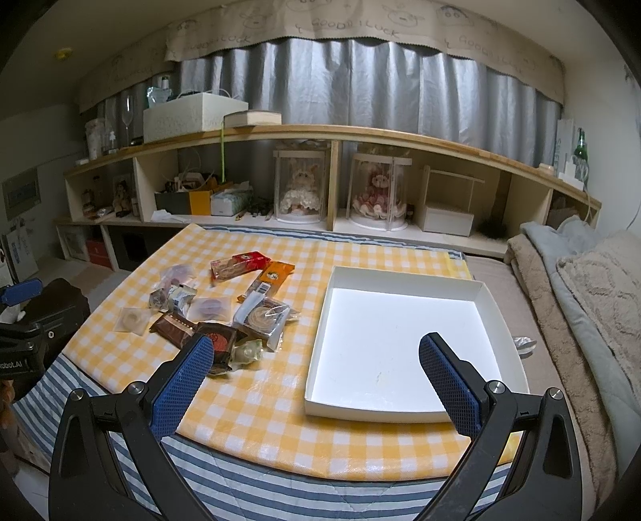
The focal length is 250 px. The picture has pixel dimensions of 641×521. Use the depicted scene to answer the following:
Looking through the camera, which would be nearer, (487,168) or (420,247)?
(420,247)

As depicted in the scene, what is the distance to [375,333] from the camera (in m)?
0.37

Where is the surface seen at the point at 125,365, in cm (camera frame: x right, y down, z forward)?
(-27.6, 14.8, 25.9)

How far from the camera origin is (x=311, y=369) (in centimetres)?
27.3

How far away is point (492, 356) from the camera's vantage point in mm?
311

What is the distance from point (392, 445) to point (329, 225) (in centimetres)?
51.8

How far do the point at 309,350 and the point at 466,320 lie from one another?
0.29 metres

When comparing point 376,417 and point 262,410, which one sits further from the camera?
point 262,410

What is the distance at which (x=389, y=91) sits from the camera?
2.171 feet

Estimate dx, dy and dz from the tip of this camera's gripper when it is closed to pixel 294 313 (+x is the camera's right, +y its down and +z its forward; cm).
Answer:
(-3.5, 4.6, 27.3)

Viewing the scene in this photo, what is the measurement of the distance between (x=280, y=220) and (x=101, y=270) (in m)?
0.92

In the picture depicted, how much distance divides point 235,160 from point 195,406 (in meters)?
0.83

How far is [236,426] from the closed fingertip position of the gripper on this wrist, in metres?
0.20

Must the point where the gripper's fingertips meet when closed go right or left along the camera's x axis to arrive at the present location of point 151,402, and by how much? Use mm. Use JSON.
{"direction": "left", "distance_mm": 52}

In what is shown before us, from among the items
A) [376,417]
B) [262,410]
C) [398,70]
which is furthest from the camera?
[398,70]

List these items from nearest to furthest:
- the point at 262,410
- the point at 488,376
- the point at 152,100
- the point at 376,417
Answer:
the point at 376,417, the point at 262,410, the point at 488,376, the point at 152,100

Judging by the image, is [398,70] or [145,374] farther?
[398,70]

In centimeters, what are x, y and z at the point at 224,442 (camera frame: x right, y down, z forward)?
(-10.0, 19.7, 20.7)

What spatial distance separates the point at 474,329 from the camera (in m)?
0.36

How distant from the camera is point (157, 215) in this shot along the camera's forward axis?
0.73 meters

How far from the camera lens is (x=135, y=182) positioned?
2.114 feet

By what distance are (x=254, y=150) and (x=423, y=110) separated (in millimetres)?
619

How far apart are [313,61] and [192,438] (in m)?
1.02

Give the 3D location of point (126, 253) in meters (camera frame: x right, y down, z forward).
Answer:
(-0.789, -0.040, 0.820)

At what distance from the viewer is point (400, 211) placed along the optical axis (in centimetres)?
67.0

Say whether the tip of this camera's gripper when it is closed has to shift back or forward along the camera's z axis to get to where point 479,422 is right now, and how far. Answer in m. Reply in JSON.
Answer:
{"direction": "back", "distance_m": 0.076}

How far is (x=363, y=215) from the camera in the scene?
2.256 feet
